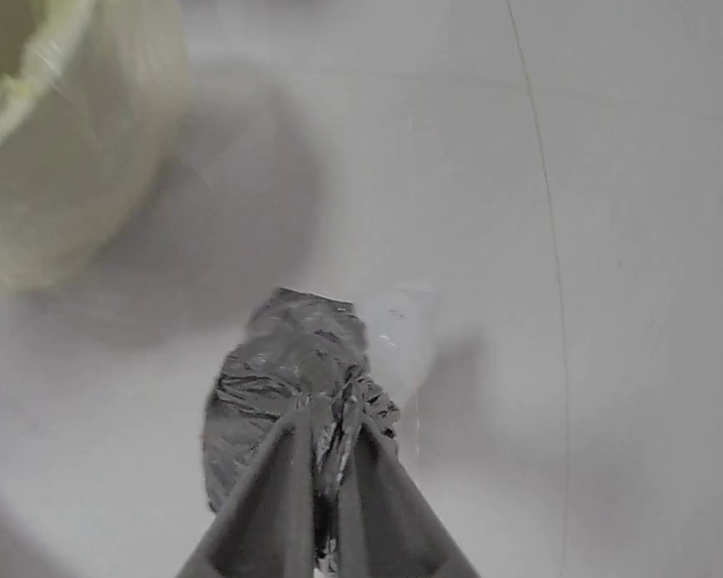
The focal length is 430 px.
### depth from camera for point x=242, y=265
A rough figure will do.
16 inches or so.

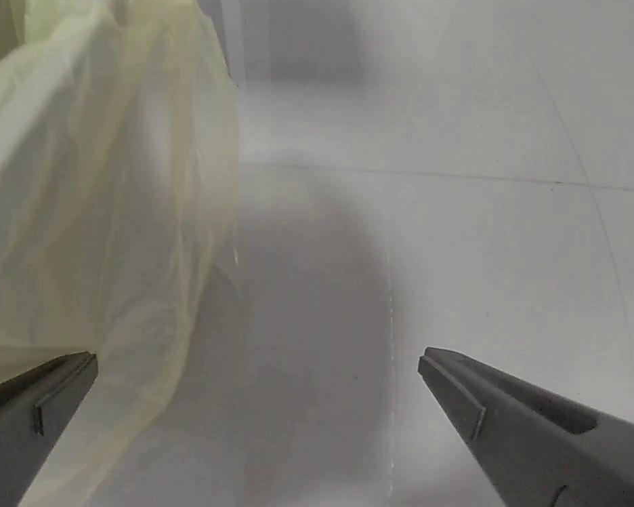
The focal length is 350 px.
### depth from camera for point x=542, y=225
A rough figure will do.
13 inches or so.

